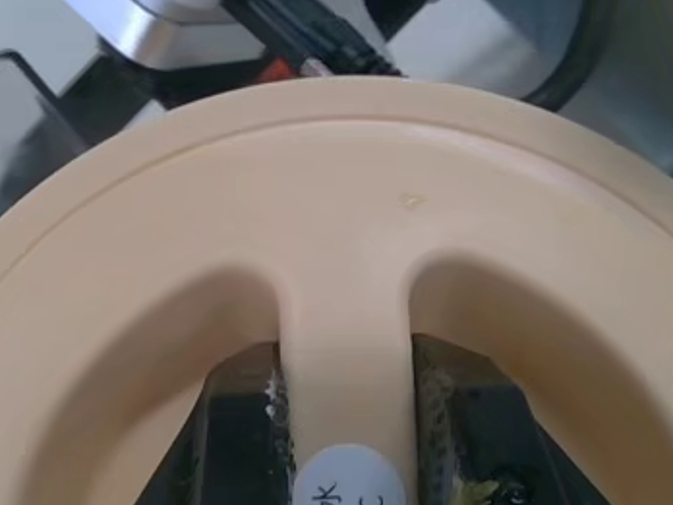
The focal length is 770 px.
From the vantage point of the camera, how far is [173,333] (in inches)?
3.98

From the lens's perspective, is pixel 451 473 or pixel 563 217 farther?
pixel 563 217

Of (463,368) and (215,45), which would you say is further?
(215,45)

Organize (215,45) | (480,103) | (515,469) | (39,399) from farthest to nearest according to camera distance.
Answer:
1. (215,45)
2. (480,103)
3. (39,399)
4. (515,469)

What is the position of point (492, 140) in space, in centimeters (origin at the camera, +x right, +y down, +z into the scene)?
(2.1, -1.6, 10.9)

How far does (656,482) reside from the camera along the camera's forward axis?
9.5 centimetres

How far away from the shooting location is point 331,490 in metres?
0.080

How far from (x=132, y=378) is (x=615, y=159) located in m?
0.072

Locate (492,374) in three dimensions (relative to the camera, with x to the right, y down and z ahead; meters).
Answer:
(0.017, 0.014, 0.087)

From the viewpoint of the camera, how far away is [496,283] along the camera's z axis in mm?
102

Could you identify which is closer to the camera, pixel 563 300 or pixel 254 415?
pixel 254 415

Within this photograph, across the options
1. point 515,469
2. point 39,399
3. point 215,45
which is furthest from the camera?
point 215,45

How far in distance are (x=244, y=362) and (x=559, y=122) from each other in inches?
2.20

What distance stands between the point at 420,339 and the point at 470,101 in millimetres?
36

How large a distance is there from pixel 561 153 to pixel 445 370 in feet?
0.127

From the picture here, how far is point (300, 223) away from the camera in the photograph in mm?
101

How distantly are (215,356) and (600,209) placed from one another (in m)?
0.057

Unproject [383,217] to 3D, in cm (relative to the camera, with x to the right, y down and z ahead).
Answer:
(0.6, -0.5, 10.2)

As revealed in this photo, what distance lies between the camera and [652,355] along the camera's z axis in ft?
0.318

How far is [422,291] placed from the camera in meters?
0.102

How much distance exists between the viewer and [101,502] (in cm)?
10.2

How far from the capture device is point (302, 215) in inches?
4.00

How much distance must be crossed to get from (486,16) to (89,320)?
257mm
